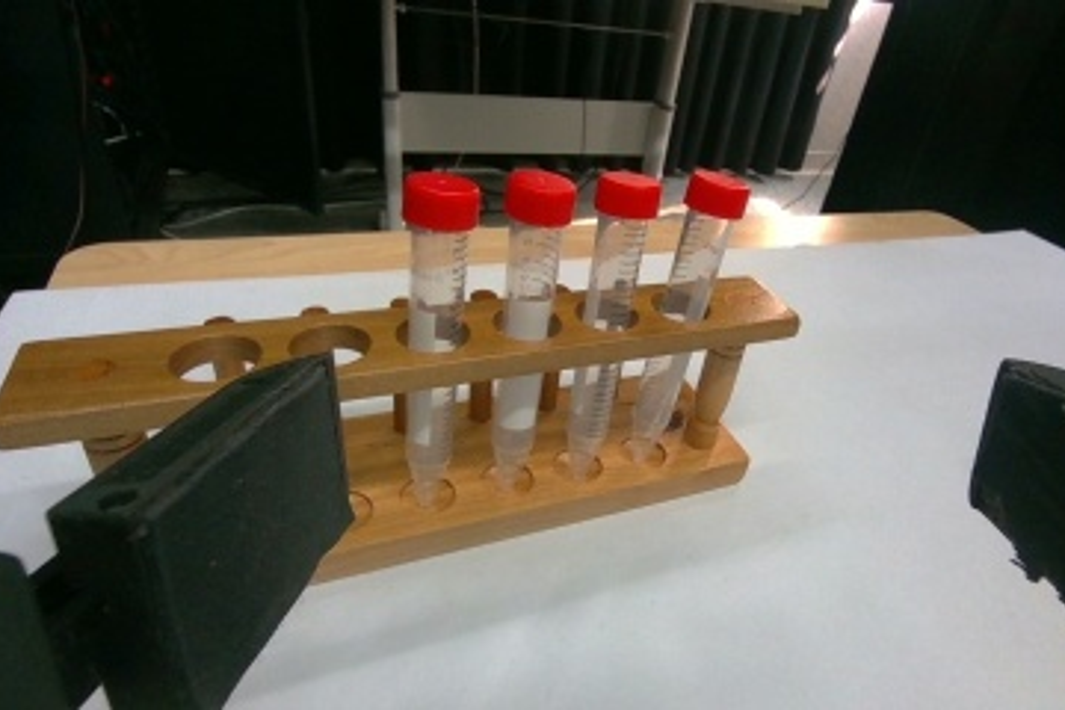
How wide is the red cap located at [539, 190] from the gripper's point of view? (in cm) Answer in JSON.
Answer: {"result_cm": 2}
Give me the depth of the red cap located at [539, 190]. (in cm) Answer in JSON.
Answer: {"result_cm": 19}
